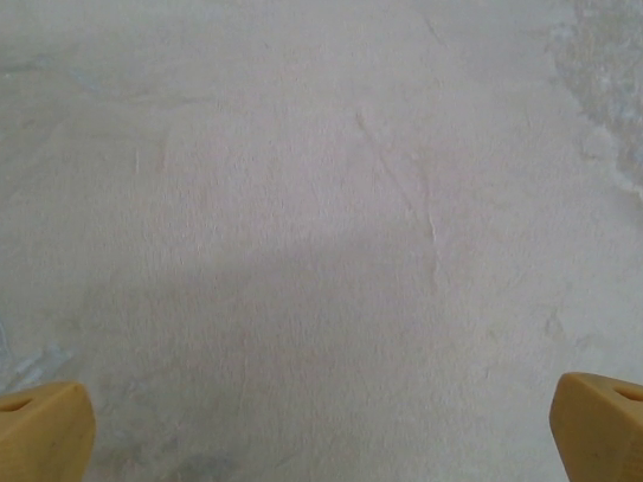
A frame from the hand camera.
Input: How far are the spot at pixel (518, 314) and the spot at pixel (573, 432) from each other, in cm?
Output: 9.5 centimeters
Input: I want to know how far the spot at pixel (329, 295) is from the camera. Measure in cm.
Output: 16.5 centimeters
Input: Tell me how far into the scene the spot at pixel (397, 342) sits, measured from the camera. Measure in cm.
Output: 16.4 centimeters
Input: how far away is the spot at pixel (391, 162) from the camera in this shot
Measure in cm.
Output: 19.3 centimeters
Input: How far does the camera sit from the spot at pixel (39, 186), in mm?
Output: 156 millimeters
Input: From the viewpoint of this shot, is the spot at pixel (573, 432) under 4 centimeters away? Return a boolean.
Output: False
